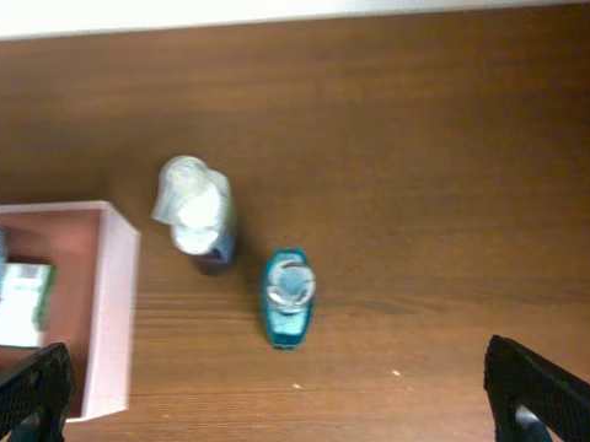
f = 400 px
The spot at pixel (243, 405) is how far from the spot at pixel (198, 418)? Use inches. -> 1.8 inches
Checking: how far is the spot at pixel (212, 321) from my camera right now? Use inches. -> 16.6 inches
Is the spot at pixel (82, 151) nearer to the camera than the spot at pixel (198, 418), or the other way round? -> the spot at pixel (198, 418)
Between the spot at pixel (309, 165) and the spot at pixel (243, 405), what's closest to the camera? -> the spot at pixel (243, 405)
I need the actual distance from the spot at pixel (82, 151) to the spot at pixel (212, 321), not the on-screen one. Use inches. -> 10.8 inches
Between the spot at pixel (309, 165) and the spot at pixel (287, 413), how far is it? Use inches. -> 10.9 inches
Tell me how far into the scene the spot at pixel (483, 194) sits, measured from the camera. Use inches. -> 19.2 inches
